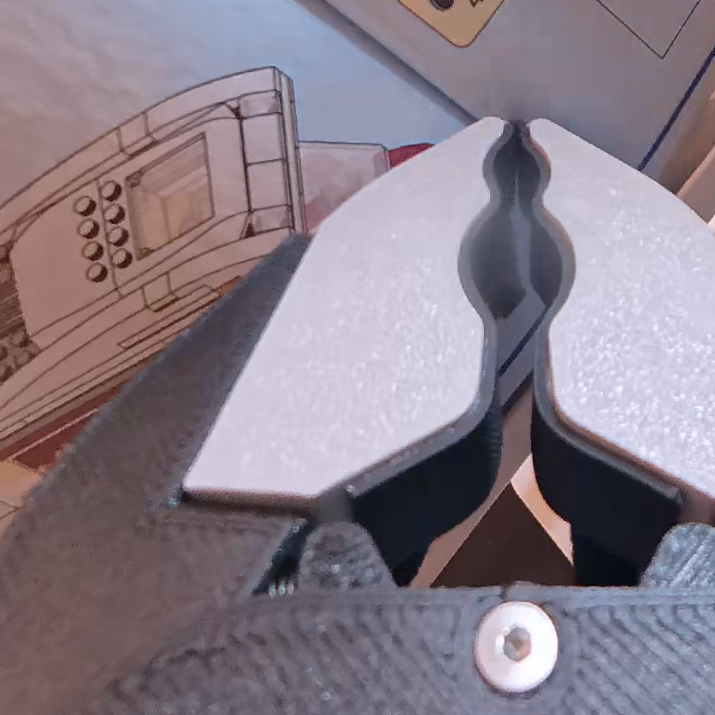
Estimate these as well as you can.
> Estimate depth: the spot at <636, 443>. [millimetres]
68 millimetres or so.
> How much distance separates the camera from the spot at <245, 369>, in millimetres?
84 millimetres, roughly.
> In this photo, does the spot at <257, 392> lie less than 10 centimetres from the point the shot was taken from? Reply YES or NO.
YES
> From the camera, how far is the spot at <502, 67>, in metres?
I'd say 0.125 metres.
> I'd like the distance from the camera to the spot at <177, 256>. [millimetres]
Around 143 millimetres.
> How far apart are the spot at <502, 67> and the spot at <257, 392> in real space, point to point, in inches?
3.3 inches or so.
